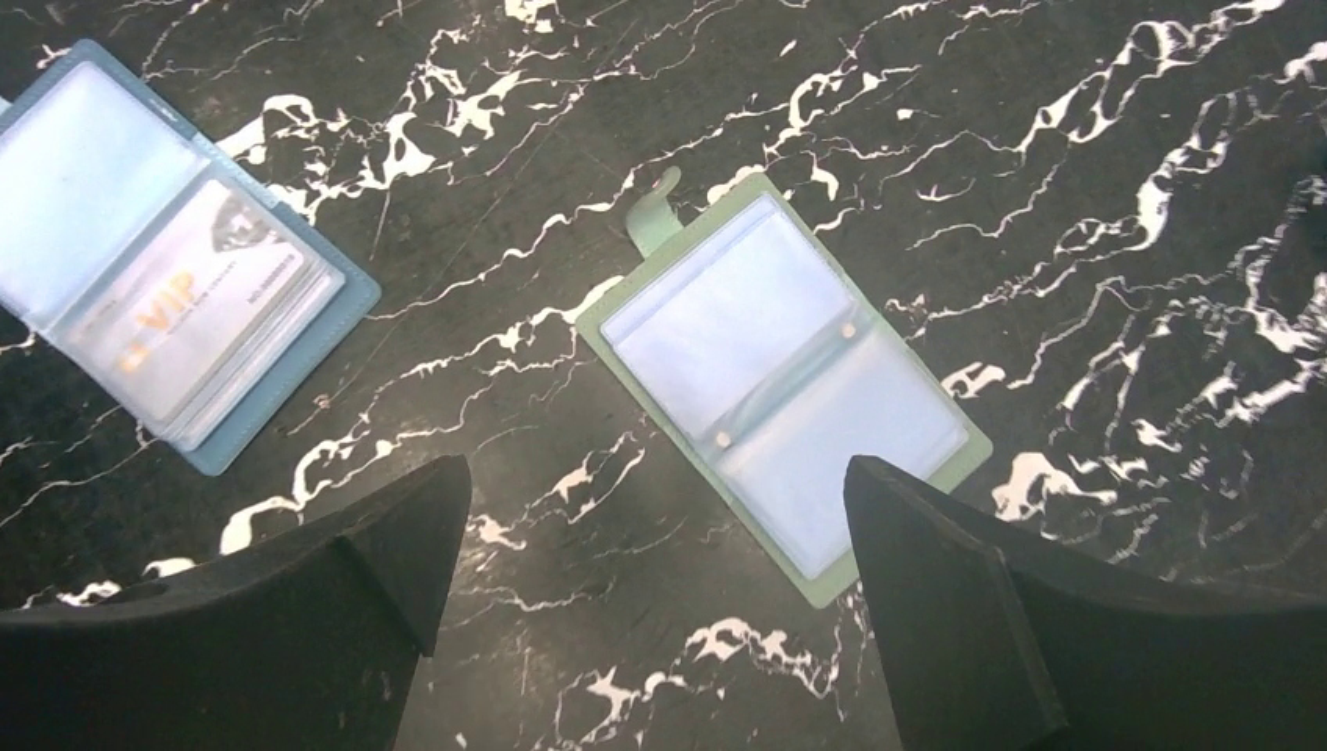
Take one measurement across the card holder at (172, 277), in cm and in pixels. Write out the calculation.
True size: about 10.0 cm
Edges: (62, 351), (227, 159)
Size in the image = sqrt((227 - 62)^2 + (351 - 159)^2) = 253 px
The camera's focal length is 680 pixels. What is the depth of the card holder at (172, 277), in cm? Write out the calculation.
Depth = focal length * true size / size in the image = 680 * 10.0 / 253 = 26.9 cm
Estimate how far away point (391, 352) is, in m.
0.284
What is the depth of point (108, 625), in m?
0.054
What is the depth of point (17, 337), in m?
0.276
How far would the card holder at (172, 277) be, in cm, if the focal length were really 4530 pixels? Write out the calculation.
Depth = focal length * true size / size in the image = 4530 * 10.0 / 253 = 179.1 cm
